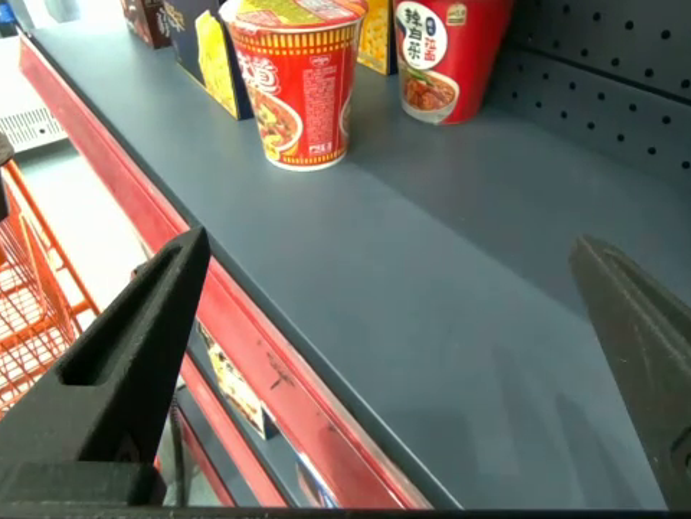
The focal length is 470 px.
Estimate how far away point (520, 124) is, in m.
0.413
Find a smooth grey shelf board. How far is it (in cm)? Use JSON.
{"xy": [395, 253], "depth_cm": 29.8}
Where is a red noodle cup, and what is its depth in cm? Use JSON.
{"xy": [449, 29], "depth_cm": 36.3}
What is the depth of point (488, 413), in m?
0.222
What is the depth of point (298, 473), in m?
0.547
